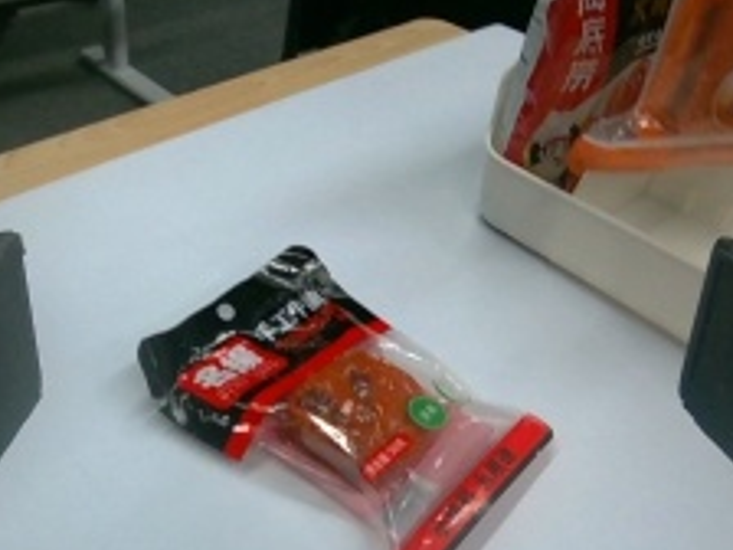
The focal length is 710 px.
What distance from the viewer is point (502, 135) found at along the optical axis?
0.406 metres

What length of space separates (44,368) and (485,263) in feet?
0.793

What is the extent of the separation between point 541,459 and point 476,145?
0.271 meters

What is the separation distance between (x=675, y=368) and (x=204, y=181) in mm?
284

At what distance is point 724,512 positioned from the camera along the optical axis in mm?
304

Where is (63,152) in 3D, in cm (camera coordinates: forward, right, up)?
(46.4, -20.3, 8.2)

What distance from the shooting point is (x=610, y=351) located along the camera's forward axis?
37.0 cm

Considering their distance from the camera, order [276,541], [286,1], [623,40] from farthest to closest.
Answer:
[286,1] → [623,40] → [276,541]

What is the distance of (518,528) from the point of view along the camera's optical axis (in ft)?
0.925

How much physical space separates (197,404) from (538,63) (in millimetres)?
239

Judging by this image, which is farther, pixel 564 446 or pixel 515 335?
pixel 515 335

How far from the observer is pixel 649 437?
0.330 meters

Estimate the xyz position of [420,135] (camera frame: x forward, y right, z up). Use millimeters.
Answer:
(519, 38, 100)

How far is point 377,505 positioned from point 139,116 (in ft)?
1.210

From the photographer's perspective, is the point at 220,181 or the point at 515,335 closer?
the point at 515,335

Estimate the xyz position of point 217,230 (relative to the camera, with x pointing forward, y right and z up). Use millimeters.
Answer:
(400, -85, 25)

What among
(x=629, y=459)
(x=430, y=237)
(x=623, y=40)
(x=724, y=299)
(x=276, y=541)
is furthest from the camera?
(x=430, y=237)

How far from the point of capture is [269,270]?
0.348m

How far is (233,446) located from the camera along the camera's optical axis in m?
0.280

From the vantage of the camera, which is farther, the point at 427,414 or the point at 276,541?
the point at 427,414

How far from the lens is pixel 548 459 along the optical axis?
31.1 cm

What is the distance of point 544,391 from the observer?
1.121ft

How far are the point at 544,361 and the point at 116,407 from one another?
20.5 cm
